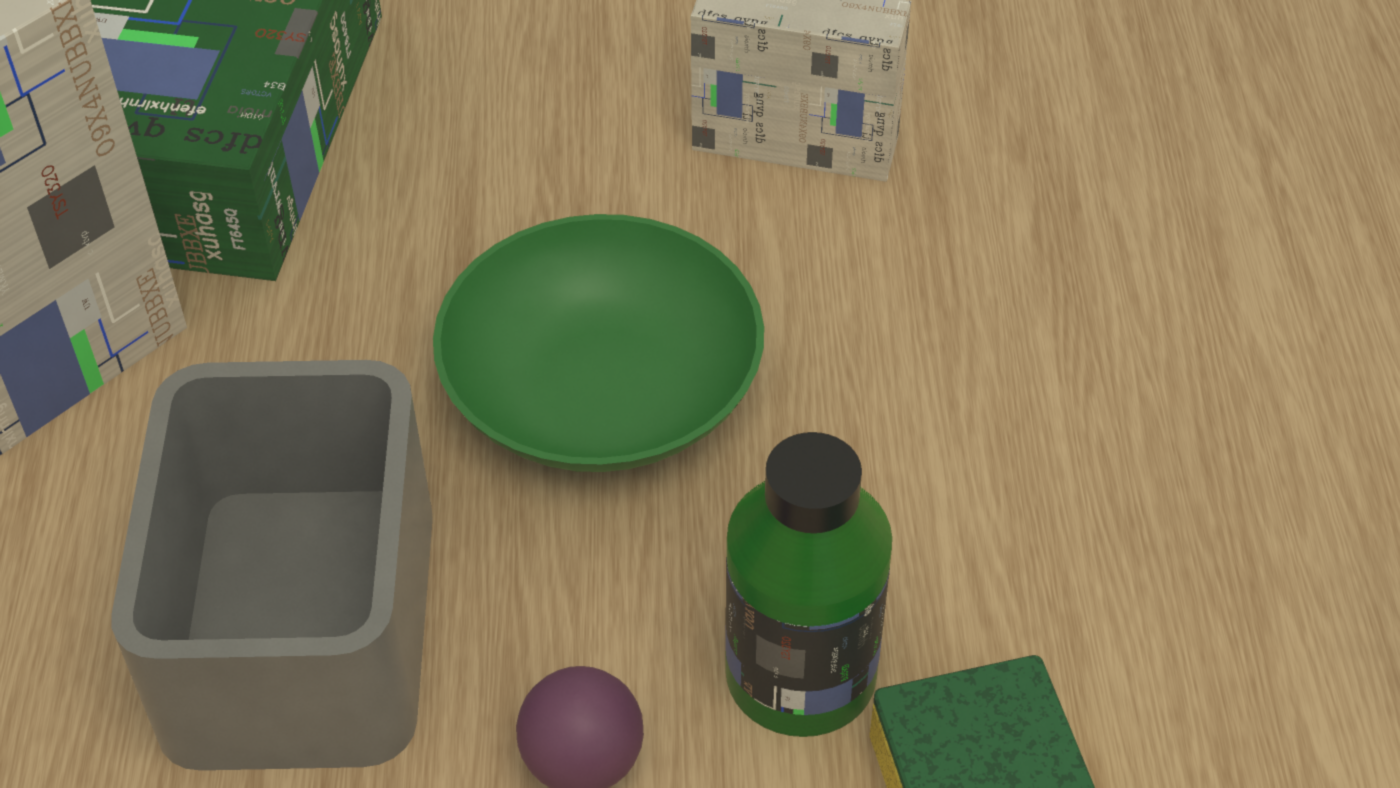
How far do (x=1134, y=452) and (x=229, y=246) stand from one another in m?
0.37

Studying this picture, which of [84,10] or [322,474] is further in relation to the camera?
[322,474]

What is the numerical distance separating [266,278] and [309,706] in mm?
235

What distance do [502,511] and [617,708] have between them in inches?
4.89

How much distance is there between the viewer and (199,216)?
0.83 m

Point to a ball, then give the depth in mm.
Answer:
(579, 729), 675 mm

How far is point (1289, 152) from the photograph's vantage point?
90.1 cm

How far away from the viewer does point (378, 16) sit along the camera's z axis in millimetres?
954

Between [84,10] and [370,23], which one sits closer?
[84,10]

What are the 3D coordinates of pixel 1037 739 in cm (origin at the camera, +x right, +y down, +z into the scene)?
(11.1, 11.4, 68.4)

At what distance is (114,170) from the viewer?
760 millimetres

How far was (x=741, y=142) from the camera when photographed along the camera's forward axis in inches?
35.12

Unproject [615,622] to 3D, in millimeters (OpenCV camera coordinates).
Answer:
(-31, 82, 749)

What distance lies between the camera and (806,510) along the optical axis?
637 mm

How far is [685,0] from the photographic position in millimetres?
967

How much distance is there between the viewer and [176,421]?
2.393 feet

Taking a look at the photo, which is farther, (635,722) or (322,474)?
(322,474)

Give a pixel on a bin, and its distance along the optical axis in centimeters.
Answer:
(278, 562), 76.2 centimeters

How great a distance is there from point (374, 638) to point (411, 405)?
3.82 inches
